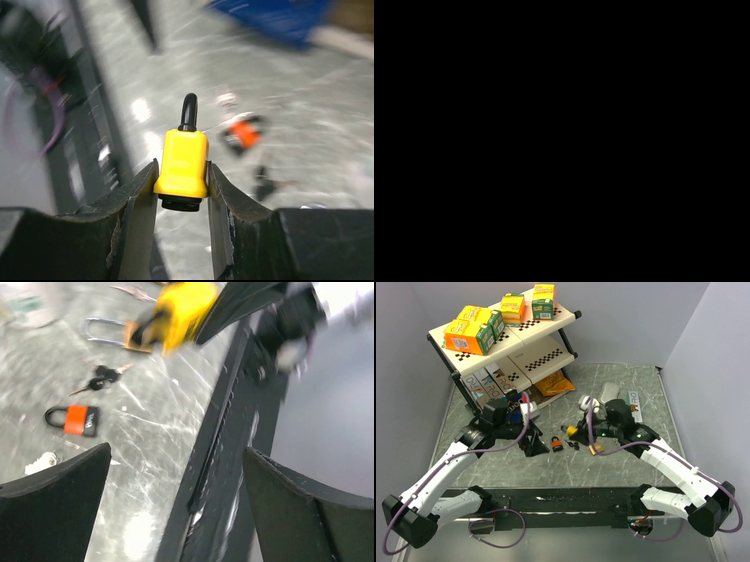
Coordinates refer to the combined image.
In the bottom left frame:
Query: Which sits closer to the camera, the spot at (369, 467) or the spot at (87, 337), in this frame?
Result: The spot at (87, 337)
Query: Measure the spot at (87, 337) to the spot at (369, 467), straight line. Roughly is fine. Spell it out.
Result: Sixty-eight centimetres
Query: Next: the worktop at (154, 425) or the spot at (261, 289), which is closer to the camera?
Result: The spot at (261, 289)
